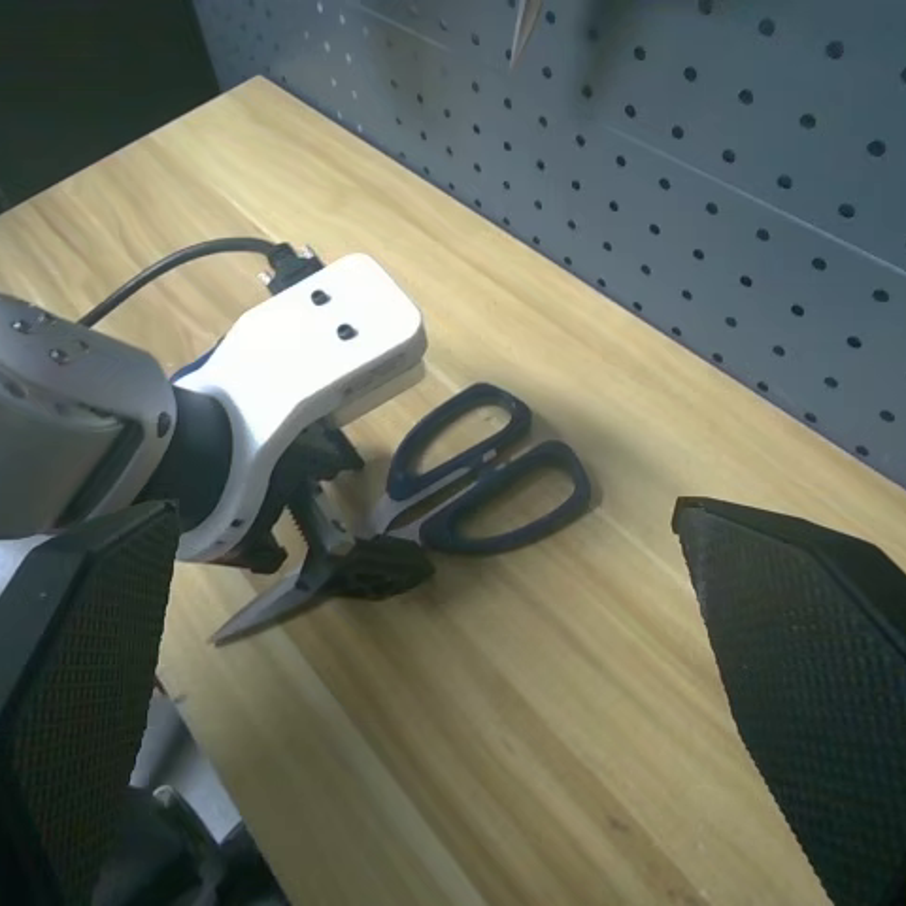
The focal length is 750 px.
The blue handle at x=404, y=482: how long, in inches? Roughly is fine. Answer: ~3 in.
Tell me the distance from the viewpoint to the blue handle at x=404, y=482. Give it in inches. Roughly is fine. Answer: ~13 in.
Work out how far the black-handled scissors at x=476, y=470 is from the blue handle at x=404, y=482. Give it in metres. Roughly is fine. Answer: ~0.03 m.
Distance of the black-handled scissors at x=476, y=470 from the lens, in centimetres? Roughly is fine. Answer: ~34 cm.
